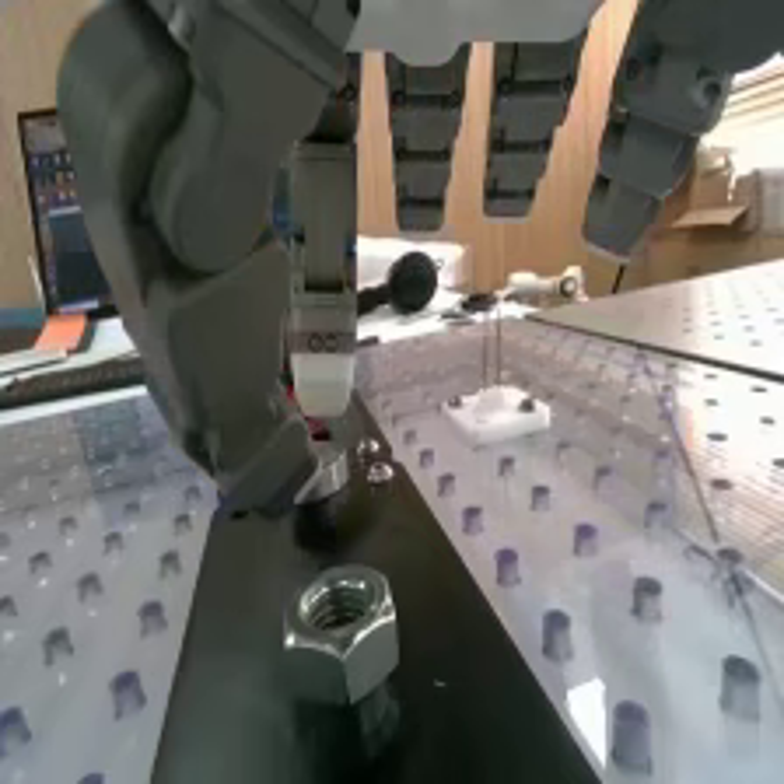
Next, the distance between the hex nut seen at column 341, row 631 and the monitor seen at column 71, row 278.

1109mm

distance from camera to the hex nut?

76mm

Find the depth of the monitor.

957mm

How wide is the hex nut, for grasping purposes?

18mm

